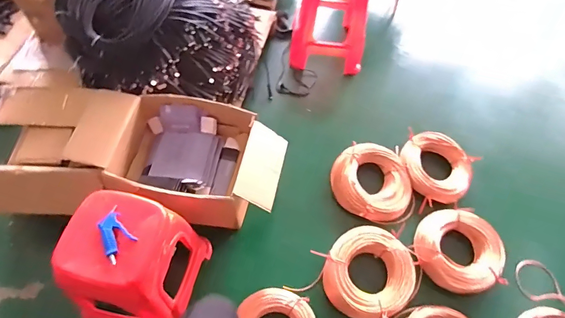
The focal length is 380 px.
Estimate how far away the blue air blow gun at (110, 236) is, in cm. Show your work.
Opposite edges: (116, 205), (113, 265)
Actual size ≈ 17.4 cm
Apparent size = √((116 − 113)² + (265 − 205)²) = 60 px
Distance from the camera = focal length × actual size ÷ apparent size = 380 × 17.4 ÷ 60 = 110.2 cm
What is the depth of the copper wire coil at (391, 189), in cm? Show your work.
Opposite edges: (329, 182), (410, 182)
Actual size ≈ 37.9 cm
Apparent size = 410 − 329 = 81 px
Distance from the camera = focal length × actual size ÷ apparent size = 380 × 37.9 ÷ 81 = 177.8 cm
